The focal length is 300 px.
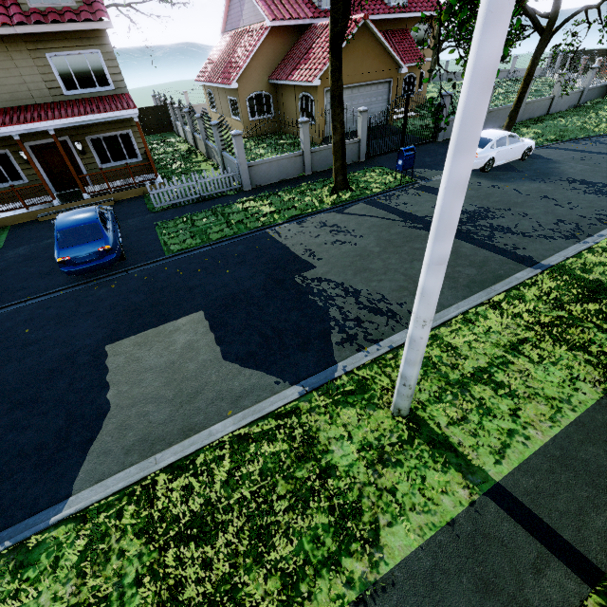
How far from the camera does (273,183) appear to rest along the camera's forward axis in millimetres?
14938

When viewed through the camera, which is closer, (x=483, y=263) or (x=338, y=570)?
(x=338, y=570)

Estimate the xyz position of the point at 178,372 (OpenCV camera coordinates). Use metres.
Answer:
(-2.66, 1.47, 6.48)

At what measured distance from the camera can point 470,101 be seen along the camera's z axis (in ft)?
7.73

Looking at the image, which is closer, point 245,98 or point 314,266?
point 314,266

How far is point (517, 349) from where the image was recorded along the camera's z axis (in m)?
6.16

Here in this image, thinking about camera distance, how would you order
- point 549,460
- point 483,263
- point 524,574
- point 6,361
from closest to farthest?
point 524,574, point 549,460, point 6,361, point 483,263

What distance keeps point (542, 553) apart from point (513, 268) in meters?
6.84

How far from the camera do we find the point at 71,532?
4.33 meters

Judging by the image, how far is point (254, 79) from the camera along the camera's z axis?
830 inches

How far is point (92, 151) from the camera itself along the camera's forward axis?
14.5m

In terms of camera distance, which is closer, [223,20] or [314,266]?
[314,266]

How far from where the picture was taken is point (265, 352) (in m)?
6.73

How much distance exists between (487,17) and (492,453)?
5.24 meters

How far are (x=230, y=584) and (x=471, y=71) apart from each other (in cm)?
581

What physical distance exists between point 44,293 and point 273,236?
7.28 m

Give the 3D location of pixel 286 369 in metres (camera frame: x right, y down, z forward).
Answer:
(-0.35, 1.38, 6.34)

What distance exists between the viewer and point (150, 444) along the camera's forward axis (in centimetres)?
532

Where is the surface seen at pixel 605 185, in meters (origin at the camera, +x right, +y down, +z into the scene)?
(12.11, -4.74, 12.17)

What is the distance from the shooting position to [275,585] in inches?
145

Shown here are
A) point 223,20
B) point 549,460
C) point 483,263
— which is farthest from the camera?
point 223,20

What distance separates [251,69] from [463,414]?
24482 mm

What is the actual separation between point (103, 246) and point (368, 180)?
1125cm
